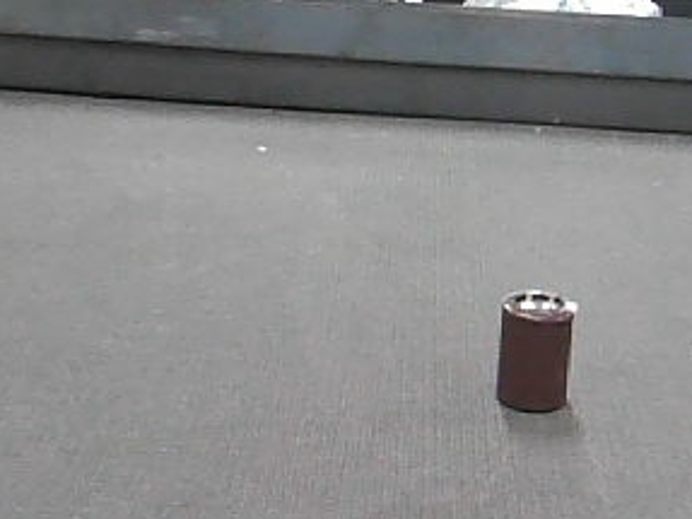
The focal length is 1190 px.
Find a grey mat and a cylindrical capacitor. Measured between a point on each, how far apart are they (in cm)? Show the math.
Grey mat: at (25, 442), depth ≈ 43.0 cm
Cylindrical capacitor: at (536, 351), depth ≈ 46.7 cm
Gap in the image plane ≈ 19.0 cm
Depth gap = 46.7 - 43.0 = 3.7 cm
Total distance = √(gap in the image plane² + depth gap²) = √(19.0² + 3.7²) = 19.4 cm
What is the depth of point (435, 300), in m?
0.570
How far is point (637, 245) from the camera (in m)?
0.660
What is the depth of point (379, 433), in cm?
45.2
